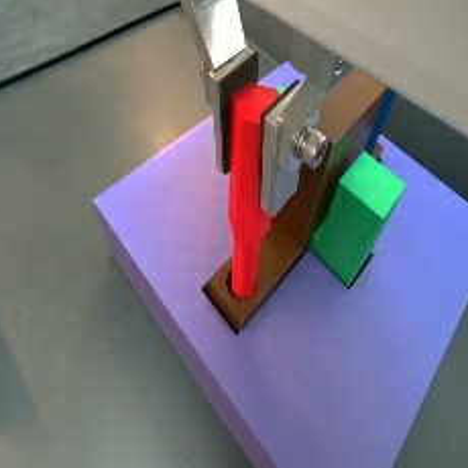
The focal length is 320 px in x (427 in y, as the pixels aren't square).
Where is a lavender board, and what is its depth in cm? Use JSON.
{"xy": [322, 391], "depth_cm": 18.6}
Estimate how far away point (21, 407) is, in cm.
21.8
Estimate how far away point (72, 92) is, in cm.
37.1
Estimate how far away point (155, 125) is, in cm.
35.7
